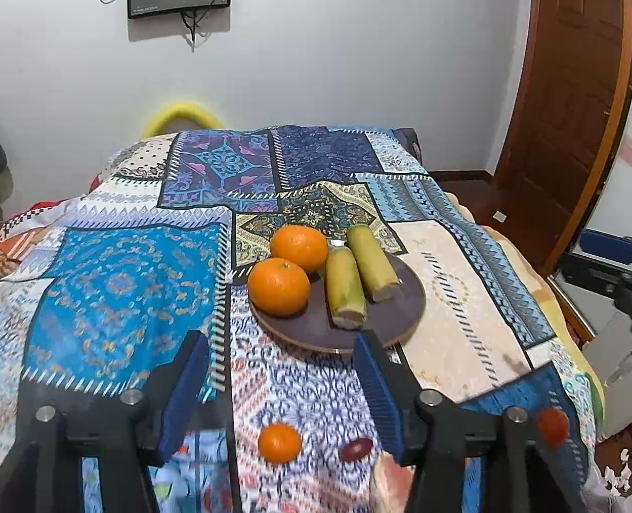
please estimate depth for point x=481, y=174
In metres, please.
Approx. 2.088 m.
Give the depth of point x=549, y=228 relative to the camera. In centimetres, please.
Approx. 160.8 cm.
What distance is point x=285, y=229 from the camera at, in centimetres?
Approx. 35.1 cm.
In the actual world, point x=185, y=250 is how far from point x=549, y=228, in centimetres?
Approx. 210.6 cm.
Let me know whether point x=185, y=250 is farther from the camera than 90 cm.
No.
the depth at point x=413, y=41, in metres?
Approx. 1.259 m.
